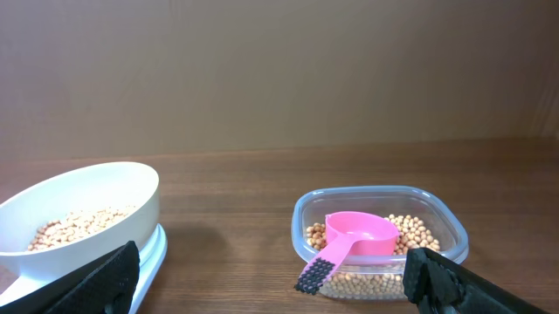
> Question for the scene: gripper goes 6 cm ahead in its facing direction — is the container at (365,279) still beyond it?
Yes
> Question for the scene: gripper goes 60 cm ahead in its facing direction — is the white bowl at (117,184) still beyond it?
No
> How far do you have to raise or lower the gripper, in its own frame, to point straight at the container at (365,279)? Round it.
Down: 14 cm
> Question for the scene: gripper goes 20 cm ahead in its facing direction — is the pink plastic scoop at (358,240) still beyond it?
No
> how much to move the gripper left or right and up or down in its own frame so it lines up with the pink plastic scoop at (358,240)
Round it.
Right: 7 cm, down: 11 cm
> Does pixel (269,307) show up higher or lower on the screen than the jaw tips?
Lower
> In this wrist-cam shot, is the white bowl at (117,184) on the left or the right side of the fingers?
Left
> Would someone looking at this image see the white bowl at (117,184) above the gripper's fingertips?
Yes
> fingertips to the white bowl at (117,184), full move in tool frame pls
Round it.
Left: 22 cm, down: 12 cm, forward: 26 cm
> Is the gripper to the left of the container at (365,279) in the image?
Yes
